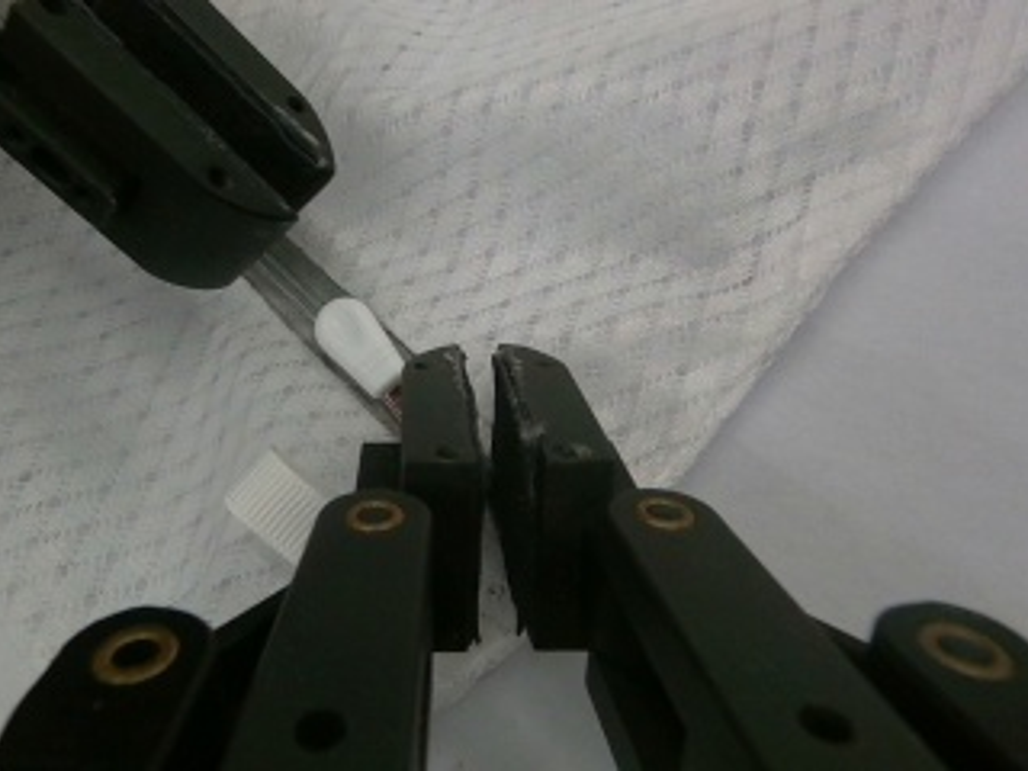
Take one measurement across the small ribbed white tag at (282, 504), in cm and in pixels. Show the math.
Real size ≈ 1.0 cm
Endpoints: (255, 536), (304, 480)
Size in pixels = sqrt((304 - 255)^2 + (536 - 480)^2) = 74 px
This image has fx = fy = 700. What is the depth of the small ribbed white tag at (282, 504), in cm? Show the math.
Distance = focal length * real size / size in pixels = 700 * 1.0 / 74 = 9.5 cm
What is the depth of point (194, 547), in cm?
10.7
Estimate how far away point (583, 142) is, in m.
0.126
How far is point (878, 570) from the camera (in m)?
0.097
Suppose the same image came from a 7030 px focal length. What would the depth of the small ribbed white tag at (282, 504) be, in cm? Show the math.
Distance = focal length * real size / size in pixels = 7030 * 1.0 / 74 = 95.0 cm
